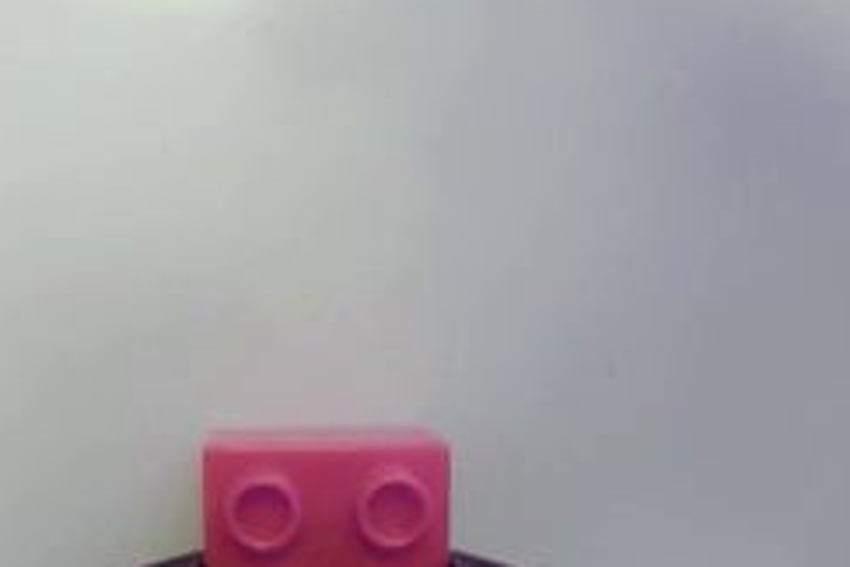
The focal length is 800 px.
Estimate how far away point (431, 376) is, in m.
0.120
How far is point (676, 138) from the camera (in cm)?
12.6
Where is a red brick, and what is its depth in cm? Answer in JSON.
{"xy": [330, 551], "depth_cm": 9.8}
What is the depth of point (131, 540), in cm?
11.4
